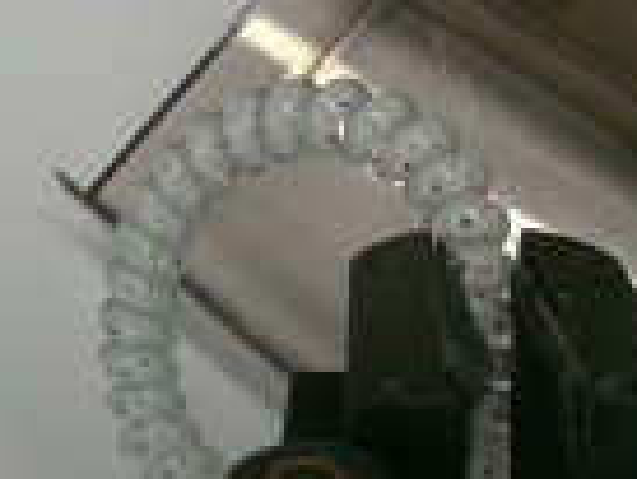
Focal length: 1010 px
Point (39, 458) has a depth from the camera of 7.0in.
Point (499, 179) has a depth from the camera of 6.8in.
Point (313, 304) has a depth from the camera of 6.8in.
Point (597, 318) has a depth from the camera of 3.3in.
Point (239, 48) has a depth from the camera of 7.3in.
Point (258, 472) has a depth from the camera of 2.8in.
